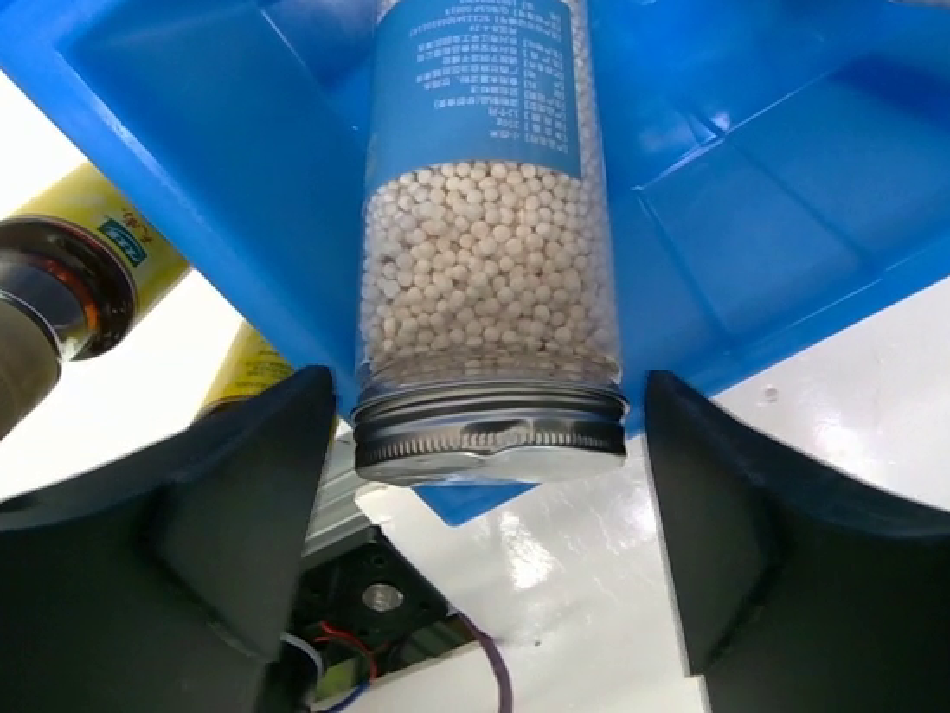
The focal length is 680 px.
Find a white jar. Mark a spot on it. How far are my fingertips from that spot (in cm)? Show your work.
Where the fingertips would meet: at (485, 384), depth: about 14.9 cm
White jar: at (490, 326), depth: about 13.1 cm
Forward = object depth - fingertip depth = 13.1 - 14.9 = -1.8 cm
Right of the fingertips: about 0.2 cm
Down from the fingertips: about -1.3 cm
Distance = sqrt(forward^2 + right^2 + down^2) = sqrt((-1.8)^2 + 0.2^2 + (-1.3)^2) = 2.2 cm
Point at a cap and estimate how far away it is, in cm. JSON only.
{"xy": [12, 353], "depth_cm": 12.6}
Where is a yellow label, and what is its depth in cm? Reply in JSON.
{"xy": [82, 198], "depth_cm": 16.2}
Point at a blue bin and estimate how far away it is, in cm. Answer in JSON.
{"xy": [821, 153], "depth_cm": 20.3}
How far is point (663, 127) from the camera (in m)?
0.244
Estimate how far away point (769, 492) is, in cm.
7.9
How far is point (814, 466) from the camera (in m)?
0.090
